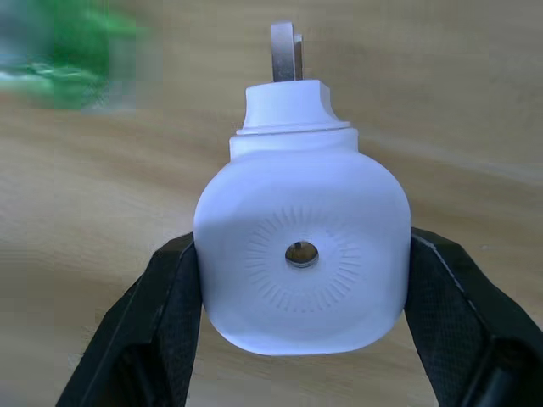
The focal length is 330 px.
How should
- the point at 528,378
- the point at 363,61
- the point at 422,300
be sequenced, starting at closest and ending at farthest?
the point at 528,378
the point at 422,300
the point at 363,61

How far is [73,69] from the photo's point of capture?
11.9 centimetres

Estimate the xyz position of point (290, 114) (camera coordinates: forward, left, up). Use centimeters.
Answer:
(8.2, -0.4, 2.2)

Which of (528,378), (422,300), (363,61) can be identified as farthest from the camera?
(363,61)

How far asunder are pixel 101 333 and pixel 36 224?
0.111 meters

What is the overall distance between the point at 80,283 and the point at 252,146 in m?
0.117

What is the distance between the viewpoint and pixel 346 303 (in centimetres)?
8.6

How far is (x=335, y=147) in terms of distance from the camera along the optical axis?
0.269ft

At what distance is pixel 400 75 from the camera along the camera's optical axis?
11.9 cm

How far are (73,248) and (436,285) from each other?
0.145 m

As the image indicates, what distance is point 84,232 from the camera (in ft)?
0.474

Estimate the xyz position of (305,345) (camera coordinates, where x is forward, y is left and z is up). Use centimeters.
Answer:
(8.8, -0.9, -3.8)

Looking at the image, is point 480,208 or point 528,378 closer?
point 528,378

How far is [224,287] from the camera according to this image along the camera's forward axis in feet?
0.282

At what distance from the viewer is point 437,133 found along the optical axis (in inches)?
4.75

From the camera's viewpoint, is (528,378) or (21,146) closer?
(528,378)

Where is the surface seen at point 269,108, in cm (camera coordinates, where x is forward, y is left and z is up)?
(8.3, 0.1, 2.3)

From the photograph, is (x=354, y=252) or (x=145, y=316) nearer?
(x=145, y=316)

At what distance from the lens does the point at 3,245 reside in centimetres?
14.9

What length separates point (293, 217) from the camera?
0.082 m

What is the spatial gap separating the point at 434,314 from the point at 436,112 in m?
0.077

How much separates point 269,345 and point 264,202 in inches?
1.51

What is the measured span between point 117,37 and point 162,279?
0.104 m
